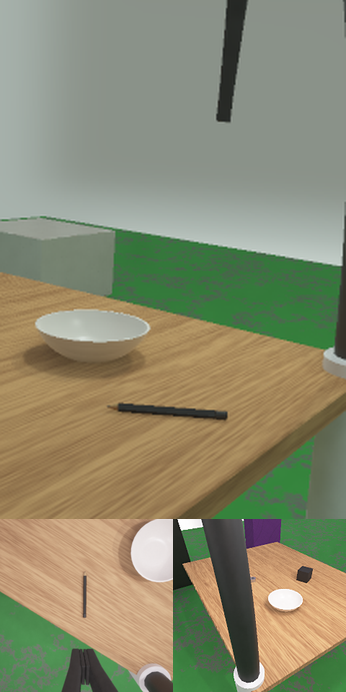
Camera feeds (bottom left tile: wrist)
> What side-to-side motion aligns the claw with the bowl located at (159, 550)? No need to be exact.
right by 22 cm
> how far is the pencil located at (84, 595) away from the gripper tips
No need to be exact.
30 cm
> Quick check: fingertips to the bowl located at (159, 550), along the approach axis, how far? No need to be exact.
31 cm
